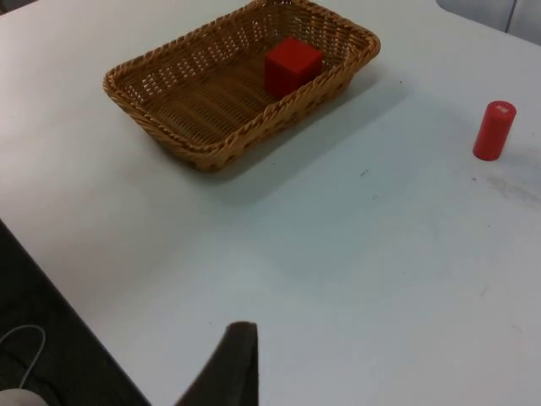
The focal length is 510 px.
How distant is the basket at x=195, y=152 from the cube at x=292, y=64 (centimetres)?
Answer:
16.7 cm
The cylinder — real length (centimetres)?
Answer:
6.4 cm
